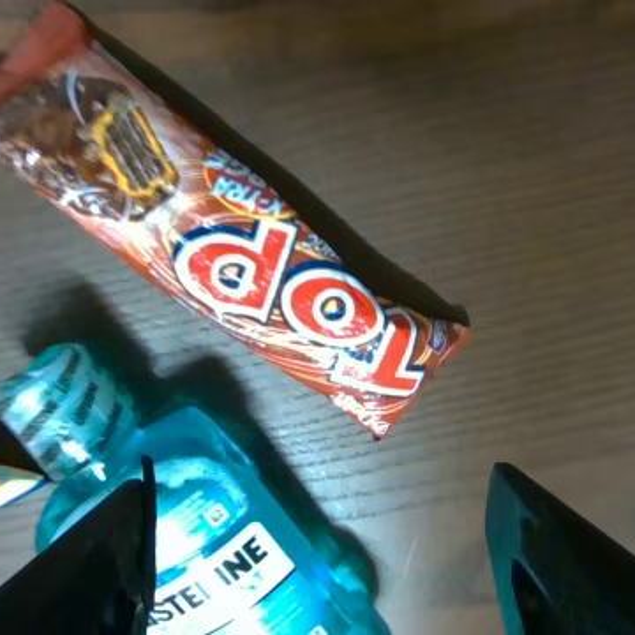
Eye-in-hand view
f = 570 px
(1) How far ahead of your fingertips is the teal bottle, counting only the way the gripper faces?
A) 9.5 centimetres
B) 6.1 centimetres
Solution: B) 6.1 centimetres
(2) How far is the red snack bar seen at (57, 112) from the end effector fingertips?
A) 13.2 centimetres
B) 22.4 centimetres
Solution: A) 13.2 centimetres
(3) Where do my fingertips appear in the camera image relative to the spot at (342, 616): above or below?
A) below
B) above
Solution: B) above
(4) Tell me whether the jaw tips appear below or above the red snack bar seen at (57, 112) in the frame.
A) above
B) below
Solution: B) below
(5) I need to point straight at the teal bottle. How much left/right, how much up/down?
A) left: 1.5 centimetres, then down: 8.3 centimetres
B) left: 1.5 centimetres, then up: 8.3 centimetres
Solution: A) left: 1.5 centimetres, then down: 8.3 centimetres
